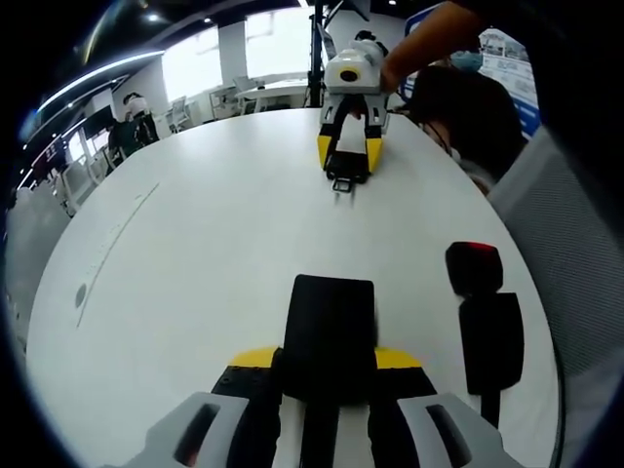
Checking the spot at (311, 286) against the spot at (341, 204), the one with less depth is the spot at (311, 286).
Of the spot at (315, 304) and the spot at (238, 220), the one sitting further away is the spot at (238, 220).
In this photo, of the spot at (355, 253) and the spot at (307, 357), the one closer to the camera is the spot at (307, 357).
